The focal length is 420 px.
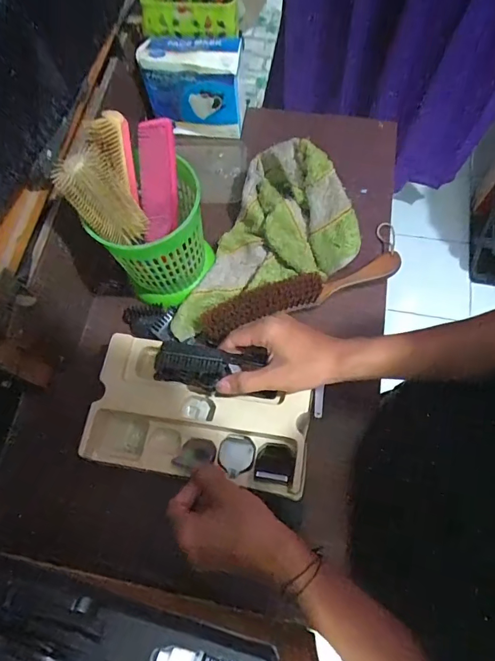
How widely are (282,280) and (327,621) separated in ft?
1.110

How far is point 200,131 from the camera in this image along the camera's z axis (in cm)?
62.2

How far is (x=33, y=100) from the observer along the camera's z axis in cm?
34.7

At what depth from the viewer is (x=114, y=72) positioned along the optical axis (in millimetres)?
540

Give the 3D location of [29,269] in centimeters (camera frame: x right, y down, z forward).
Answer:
(-21.9, -6.1, 41.9)

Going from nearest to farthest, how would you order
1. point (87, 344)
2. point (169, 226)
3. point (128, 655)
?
point (128, 655) < point (169, 226) < point (87, 344)

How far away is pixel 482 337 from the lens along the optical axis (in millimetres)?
352

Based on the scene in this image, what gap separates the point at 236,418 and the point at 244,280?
18.9 cm

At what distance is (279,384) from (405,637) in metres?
0.207

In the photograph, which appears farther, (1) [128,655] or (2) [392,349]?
(2) [392,349]

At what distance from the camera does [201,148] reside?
0.620m

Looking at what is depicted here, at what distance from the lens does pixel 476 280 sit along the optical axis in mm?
1380

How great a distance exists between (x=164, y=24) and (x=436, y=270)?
126.4cm

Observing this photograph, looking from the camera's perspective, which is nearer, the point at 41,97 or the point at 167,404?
the point at 41,97

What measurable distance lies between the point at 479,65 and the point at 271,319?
0.807 metres

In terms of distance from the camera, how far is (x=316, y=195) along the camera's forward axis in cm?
51.4

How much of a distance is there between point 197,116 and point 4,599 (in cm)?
59.1

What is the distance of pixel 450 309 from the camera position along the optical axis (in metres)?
1.600

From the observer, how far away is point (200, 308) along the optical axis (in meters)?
0.516

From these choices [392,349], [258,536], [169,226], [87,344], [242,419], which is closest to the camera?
[258,536]

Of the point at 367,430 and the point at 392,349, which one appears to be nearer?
the point at 392,349

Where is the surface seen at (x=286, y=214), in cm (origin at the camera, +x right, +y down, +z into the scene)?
(4.8, -14.5, 52.3)

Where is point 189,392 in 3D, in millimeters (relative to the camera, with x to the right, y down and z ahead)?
(-62, 67, 448)
